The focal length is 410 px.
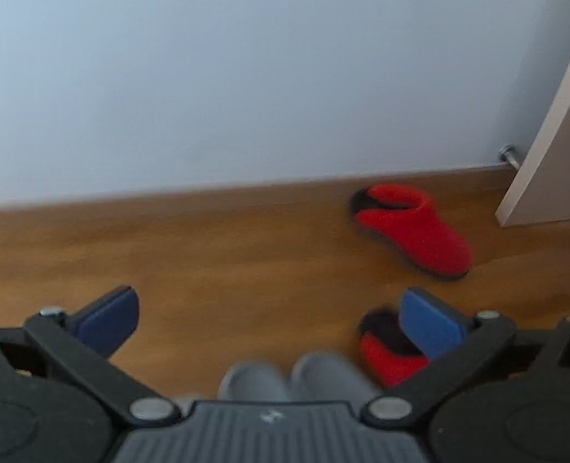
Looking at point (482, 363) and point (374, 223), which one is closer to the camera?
point (482, 363)

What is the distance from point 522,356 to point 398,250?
23.21 inches

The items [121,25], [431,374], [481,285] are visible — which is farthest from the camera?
[481,285]

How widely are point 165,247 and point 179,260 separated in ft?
0.118

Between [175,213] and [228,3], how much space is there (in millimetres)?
354

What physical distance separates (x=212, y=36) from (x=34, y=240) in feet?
1.471

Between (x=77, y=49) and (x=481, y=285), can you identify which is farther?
(x=481, y=285)

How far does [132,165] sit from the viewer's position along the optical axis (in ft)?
2.023

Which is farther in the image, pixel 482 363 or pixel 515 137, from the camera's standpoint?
pixel 515 137

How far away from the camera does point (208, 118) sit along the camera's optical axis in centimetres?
58.0

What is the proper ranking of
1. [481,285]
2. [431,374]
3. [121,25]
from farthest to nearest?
[481,285] > [121,25] > [431,374]

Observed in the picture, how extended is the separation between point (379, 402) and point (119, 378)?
0.159ft

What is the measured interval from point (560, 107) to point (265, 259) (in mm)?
572

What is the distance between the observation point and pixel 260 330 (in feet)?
1.778

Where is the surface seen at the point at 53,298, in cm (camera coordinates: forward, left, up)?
(53.8, 34.5, -10.7)

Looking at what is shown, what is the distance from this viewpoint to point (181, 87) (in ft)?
1.743

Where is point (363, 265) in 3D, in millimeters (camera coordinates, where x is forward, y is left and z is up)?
(631, -122, -55)

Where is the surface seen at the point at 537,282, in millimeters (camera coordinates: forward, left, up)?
(645, -464, -103)

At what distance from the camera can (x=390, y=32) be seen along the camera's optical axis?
1.709ft

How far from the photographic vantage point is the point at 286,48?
51.6cm

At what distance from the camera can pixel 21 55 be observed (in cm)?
43.1

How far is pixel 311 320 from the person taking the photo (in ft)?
1.838

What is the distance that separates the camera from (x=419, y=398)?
6.7 centimetres
